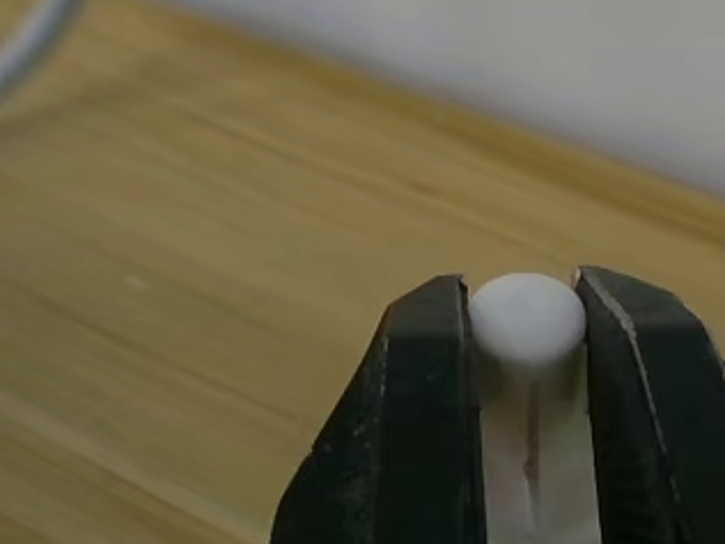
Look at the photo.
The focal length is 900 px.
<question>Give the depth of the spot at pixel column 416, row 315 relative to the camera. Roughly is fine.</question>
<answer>I'd say 0.08 metres.</answer>
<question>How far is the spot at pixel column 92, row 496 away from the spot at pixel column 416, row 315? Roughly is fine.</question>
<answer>I get 0.12 metres.</answer>
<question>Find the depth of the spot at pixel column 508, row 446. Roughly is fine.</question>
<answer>Maybe 0.10 metres.</answer>
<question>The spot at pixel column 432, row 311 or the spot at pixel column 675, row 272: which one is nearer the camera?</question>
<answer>I'd say the spot at pixel column 432, row 311.</answer>
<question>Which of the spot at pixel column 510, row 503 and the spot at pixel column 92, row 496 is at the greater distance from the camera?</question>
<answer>The spot at pixel column 92, row 496 is the farther one.</answer>
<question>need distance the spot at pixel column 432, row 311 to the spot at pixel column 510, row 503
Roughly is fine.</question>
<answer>Close to 0.03 metres.</answer>
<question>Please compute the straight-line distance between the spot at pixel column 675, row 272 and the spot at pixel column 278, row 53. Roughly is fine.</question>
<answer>My estimate is 0.12 metres.</answer>
